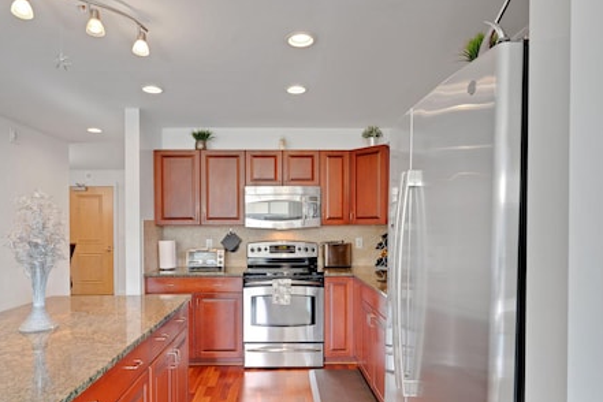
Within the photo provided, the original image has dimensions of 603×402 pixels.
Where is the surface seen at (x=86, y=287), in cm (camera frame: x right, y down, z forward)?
(-391, 159, 709)

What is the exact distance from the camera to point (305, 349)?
3.72 m

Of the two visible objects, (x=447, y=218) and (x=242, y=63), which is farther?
(x=242, y=63)

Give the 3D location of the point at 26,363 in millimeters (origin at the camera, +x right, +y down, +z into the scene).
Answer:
(-859, 507, 1190)

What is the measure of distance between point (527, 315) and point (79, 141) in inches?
214

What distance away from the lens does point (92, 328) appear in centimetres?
162

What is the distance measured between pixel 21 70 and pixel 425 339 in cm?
303

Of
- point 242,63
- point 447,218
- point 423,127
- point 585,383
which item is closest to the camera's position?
point 585,383

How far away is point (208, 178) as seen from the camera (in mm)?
4095

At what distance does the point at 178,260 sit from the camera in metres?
4.29

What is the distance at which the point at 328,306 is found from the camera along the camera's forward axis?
149 inches

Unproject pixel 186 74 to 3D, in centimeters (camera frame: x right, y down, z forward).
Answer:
(-79, -85, 281)

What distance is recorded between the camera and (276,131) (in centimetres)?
440

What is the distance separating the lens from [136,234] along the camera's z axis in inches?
138

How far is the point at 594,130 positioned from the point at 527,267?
1.08 feet

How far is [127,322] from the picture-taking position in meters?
1.74

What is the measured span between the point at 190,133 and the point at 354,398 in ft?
9.92

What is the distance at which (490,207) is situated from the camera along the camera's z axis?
1048 mm

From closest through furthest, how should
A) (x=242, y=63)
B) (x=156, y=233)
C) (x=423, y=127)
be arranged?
(x=423, y=127)
(x=242, y=63)
(x=156, y=233)

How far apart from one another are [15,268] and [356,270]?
359 cm

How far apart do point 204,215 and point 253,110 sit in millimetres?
1171

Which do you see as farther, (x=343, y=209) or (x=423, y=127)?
(x=343, y=209)

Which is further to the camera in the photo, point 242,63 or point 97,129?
point 97,129
